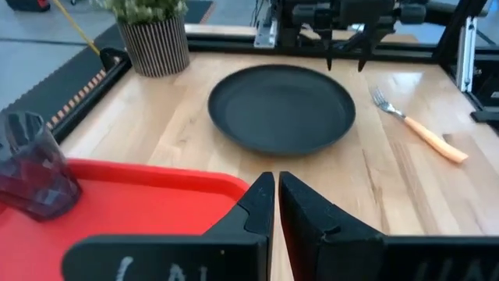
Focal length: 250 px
1. Are my finger tips less than 0.65 m off from the handle?
a) Yes
b) No
a
